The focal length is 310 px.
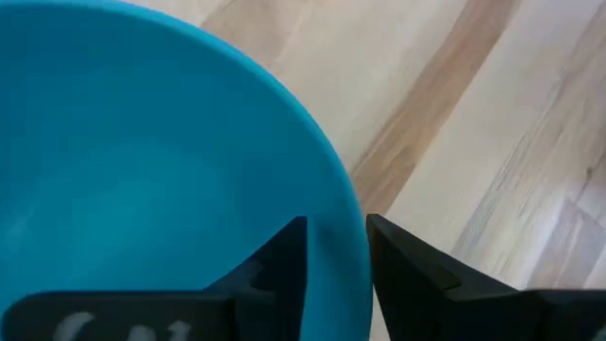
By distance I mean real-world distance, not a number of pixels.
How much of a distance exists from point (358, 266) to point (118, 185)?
109 mm

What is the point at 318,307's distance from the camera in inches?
4.68

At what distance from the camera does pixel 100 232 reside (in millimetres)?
137

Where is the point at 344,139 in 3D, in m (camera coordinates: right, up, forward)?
(0.021, 0.016, 0.161)

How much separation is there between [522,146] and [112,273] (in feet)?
0.740

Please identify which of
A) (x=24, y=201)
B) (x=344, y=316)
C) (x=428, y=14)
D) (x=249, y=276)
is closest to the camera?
(x=249, y=276)

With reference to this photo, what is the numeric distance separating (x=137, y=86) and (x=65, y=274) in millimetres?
89

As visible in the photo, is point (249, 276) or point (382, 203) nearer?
point (249, 276)

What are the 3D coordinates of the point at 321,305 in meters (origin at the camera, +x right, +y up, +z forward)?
(0.007, -0.052, 0.118)

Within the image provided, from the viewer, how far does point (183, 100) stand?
11.8 centimetres

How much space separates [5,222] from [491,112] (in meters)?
0.243

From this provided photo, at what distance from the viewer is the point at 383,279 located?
8.7 cm

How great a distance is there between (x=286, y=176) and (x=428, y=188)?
8.9cm

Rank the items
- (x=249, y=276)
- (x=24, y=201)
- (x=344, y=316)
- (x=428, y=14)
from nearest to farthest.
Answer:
(x=249, y=276)
(x=344, y=316)
(x=24, y=201)
(x=428, y=14)

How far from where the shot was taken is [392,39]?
168 millimetres

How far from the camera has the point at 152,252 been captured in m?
0.141

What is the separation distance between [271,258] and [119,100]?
9.2cm

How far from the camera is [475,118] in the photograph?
0.175 meters

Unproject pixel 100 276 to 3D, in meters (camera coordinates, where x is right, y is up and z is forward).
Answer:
(-0.090, -0.047, 0.137)

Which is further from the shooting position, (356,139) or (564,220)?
(564,220)

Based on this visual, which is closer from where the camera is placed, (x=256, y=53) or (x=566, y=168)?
(x=256, y=53)

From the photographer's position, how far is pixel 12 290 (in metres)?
0.130

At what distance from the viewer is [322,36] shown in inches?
6.33
